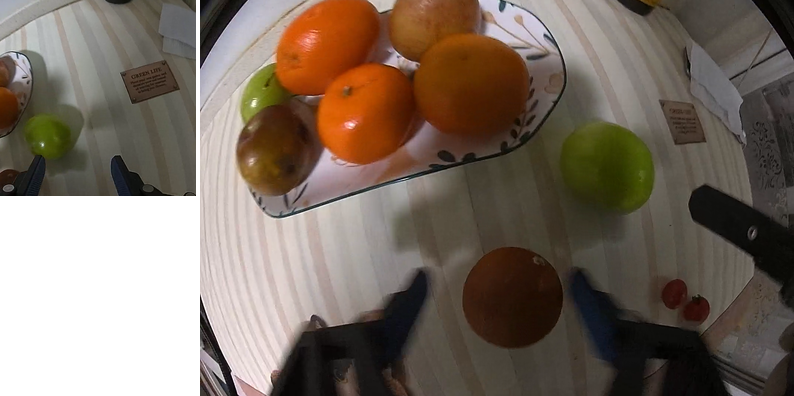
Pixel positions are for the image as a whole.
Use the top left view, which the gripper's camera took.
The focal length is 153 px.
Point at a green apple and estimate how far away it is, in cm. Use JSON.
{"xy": [48, 136], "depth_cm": 15.8}
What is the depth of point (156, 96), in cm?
17.7
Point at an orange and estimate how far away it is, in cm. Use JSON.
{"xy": [6, 176], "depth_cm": 17.6}
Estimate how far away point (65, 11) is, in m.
0.252
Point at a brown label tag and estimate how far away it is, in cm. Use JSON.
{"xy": [149, 81], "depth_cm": 18.3}
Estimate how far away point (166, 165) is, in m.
0.158
